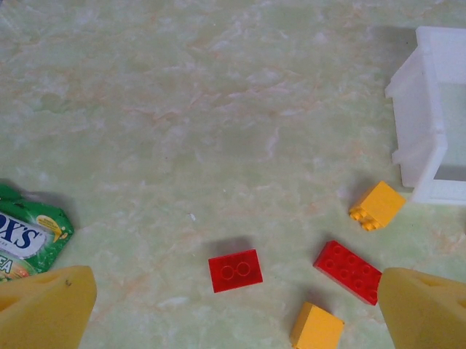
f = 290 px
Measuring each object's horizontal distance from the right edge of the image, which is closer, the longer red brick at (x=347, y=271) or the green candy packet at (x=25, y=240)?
the longer red brick
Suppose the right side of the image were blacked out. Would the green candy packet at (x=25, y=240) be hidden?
no
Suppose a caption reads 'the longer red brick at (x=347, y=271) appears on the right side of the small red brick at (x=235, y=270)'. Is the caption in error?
no
